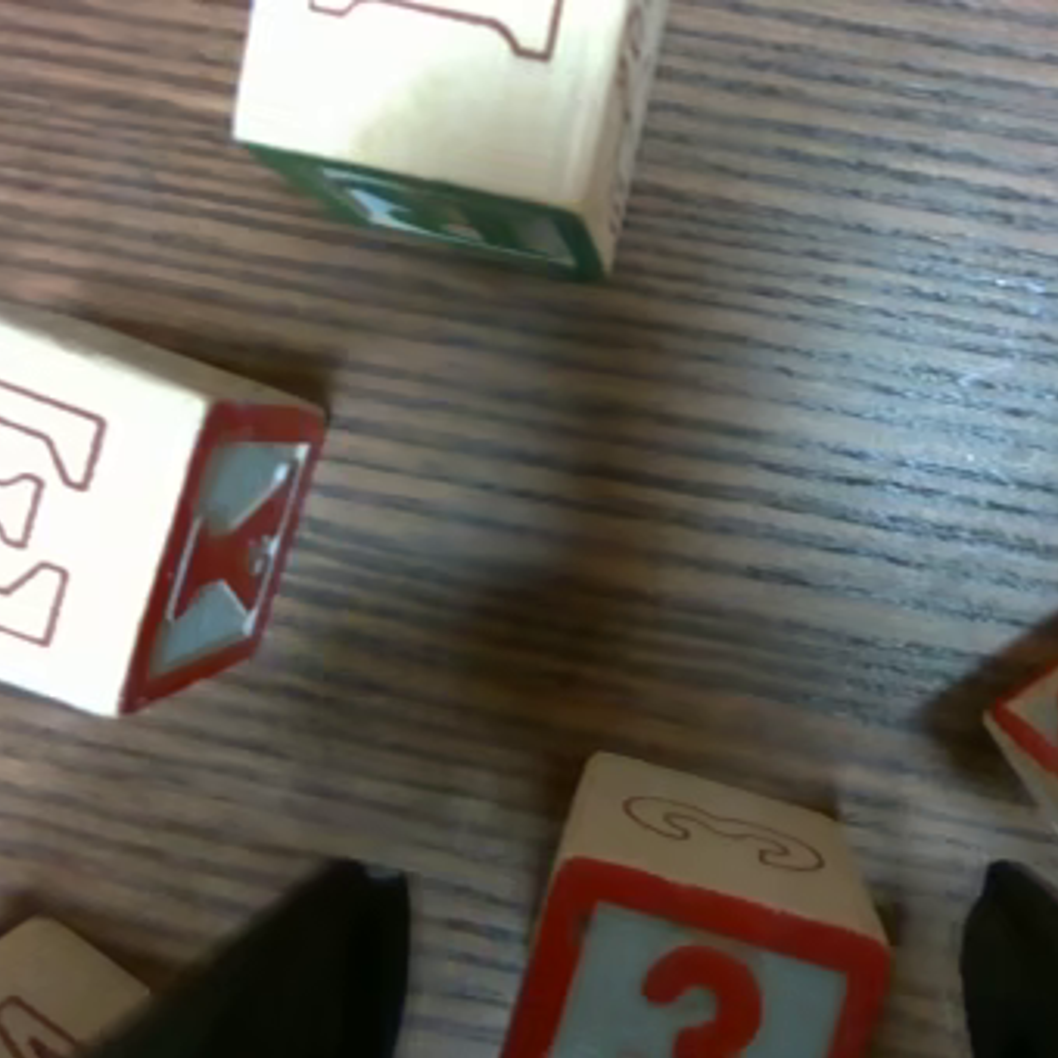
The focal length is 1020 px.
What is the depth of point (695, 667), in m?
0.12
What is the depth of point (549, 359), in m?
0.11
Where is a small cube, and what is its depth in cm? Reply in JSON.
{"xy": [704, 978], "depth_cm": 8.6}
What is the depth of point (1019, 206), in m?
0.11
